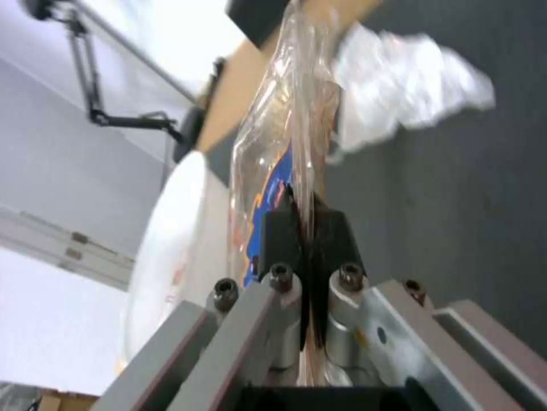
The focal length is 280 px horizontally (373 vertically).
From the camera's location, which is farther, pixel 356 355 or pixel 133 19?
pixel 133 19

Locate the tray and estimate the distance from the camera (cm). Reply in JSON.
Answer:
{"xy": [274, 142], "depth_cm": 14.7}

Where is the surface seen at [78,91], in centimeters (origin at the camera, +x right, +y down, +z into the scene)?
(-74.6, -32.3, 104.3)

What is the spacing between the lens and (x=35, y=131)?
962mm

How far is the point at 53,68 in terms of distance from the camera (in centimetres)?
97.7

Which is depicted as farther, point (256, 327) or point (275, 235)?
point (275, 235)

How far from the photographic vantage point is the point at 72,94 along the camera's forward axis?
3.473ft

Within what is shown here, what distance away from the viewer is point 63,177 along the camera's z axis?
0.977 meters

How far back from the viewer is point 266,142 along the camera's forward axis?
0.150m

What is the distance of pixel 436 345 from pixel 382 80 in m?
0.227

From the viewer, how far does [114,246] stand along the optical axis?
3.321 feet

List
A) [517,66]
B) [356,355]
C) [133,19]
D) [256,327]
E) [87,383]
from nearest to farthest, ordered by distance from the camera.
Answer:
[256,327], [356,355], [517,66], [133,19], [87,383]

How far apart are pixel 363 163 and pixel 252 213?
0.500 ft

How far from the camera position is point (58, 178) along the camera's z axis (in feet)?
3.176

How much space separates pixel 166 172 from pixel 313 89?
1279mm

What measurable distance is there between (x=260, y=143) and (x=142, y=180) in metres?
1.188

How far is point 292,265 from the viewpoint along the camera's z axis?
96 millimetres

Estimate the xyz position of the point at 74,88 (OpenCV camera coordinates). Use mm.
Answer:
(-754, -328, 1037)
